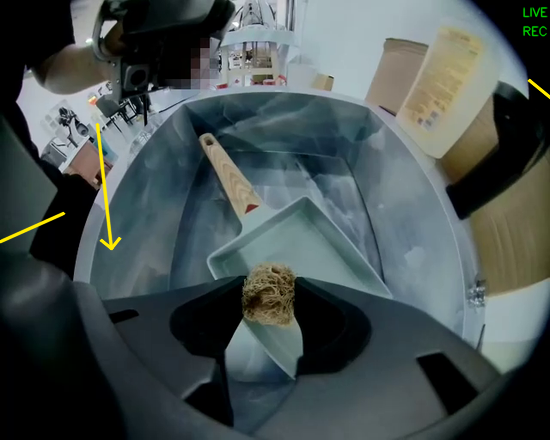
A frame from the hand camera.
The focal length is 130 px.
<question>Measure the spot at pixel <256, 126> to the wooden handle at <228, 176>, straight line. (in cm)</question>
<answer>13.1 centimeters</answer>
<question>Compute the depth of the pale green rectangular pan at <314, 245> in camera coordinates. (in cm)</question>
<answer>18.7 centimeters</answer>
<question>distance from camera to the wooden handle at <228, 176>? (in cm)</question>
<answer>16.5 centimeters</answer>
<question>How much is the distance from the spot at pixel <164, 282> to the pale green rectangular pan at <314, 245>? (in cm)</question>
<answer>22.5 centimeters</answer>
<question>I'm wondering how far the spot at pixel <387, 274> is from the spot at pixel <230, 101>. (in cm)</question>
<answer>38.3 centimeters</answer>
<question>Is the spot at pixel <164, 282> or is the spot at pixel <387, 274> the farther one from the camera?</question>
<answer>the spot at pixel <387, 274></answer>
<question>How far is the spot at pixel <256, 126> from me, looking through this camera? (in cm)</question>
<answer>21.8 centimeters</answer>
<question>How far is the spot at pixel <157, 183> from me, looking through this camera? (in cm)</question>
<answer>13.6 centimeters</answer>
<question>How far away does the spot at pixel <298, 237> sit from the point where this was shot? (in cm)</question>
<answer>19.0 centimeters</answer>
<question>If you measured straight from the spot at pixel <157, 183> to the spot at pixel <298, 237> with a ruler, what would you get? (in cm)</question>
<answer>21.3 centimeters</answer>
